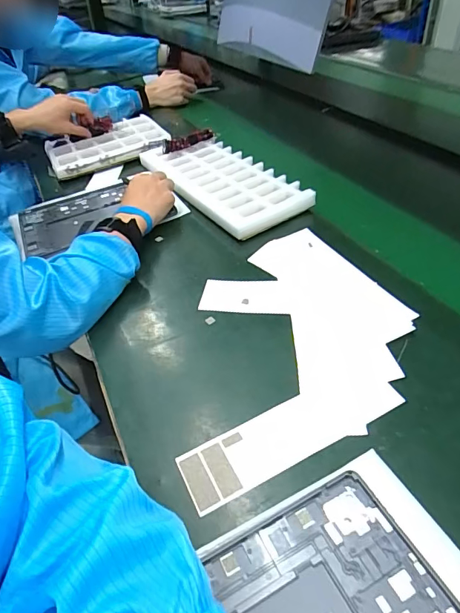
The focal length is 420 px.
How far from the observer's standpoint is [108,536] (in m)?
0.224

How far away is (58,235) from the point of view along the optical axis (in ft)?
2.311

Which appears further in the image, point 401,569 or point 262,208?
point 262,208

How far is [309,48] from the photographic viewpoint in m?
1.021

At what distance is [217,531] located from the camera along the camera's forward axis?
343mm

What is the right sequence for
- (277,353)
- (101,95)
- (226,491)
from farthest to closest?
(101,95)
(277,353)
(226,491)

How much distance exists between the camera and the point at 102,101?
3.335ft

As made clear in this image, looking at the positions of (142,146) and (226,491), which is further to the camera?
(142,146)

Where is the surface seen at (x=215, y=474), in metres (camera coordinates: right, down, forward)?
(-0.014, 0.149, 0.380)

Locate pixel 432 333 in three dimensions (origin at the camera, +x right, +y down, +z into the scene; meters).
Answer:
(0.221, 0.029, 0.471)

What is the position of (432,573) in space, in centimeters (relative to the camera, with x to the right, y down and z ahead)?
(14.3, 18.9, 31.3)

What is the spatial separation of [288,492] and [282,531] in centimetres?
3.0

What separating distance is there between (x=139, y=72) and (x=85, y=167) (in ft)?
1.840

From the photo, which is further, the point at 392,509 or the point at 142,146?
the point at 142,146

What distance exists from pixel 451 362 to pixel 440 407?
57mm

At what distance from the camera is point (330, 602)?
305 mm

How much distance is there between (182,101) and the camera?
1.127 meters

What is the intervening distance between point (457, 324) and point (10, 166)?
1.076m

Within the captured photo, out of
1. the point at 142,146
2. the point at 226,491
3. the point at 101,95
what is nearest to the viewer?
the point at 226,491

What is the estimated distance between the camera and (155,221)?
2.205 ft

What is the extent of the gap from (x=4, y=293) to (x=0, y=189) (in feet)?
2.640

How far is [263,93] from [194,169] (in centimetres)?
63.6

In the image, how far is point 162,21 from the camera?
2.364m
